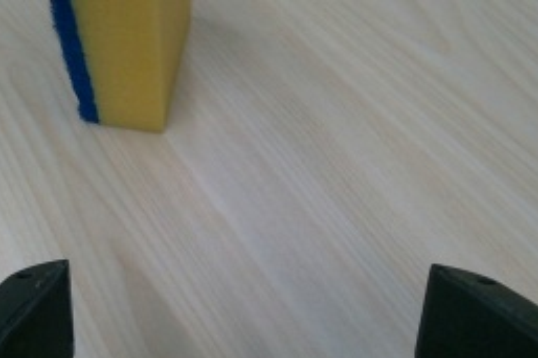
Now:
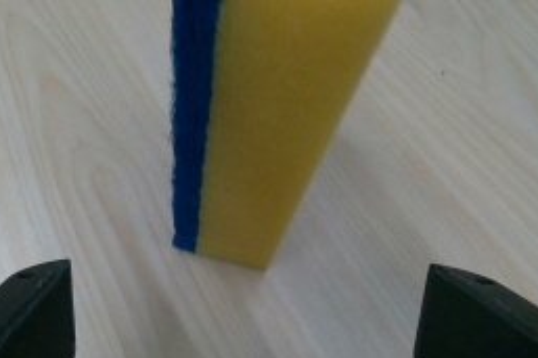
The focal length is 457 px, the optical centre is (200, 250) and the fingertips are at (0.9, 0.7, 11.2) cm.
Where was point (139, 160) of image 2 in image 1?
[50, 55]
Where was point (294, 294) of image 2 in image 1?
[193, 157]
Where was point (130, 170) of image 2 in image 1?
[43, 64]
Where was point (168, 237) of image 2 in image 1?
[77, 114]
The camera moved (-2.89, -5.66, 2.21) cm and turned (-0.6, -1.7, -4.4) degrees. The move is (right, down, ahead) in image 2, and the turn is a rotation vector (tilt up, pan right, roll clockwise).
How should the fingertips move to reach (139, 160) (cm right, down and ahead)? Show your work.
Match in image 1: (50, 55)
Lens distortion: small
With the camera's turn undone = (50, 55) rotated by (0.6, 1.7, 4.4) degrees = (80, 41)
Shift in y = 41 - 160 = -119 px
Pixels from centre = 41 - 250 = -209 px
Depth = (focal length * move down - pixels from centre * move ahead) / shift = (457 * (-5.66) - (-209) * 2.21) / (-119) = (-2586.62 - (-461.89)) / (-119) = -2124.73 / (-119) = 17.9 cm
Right of the camera = (x - centre x) * depth / focal length = (139 - 200) * 17.9 / 457 = -2.4 cm
Down from the camera = (y - centre y) * depth / focal length = (160 - 250) * 17.9 / 457 = -3.5 cm
From the fingertips = (right, down, depth) - fingertips = (-2.4, -3.5, 17.9) - (0.9, 0.7, 11.2) = (-3.3, -4.2, 6.7) cm
Is that point where the fingertips would close? no
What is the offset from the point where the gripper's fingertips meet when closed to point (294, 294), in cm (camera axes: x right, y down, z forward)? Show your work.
Match in image 1: (193, 157)
Lens distortion: small
With the camera's turn undone = (193, 157) rotated by (0.6, 1.7, 4.4) degrees = (214, 152)
Shift in y = 152 - 294 = -142 px
Pixels from centre = 152 - 250 = -98 px
Depth = (focal length * move down - pixels from centre * move ahead) / shift = (457 * (-5.66) - (-98) * 2.21) / (-142) = (-2586.62 - (-216.58)) / (-142) = -2370.04 / (-142) = 16.7 cm
Right of the camera = (x - centre x) * depth / focal length = (294 - 200) * 16.7 / 457 = 3.4 cm
Down from the camera = (y - centre y) * depth / focal length = (294 - 250) * 16.7 / 457 = 1.6 cm
From the fingertips = (right, down, depth) - fingertips = (3.4, 1.6, 16.7) - (0.9, 0.7, 11.2) = (2.5, 0.9, 5.5) cm
Is that point where the fingertips would close? no
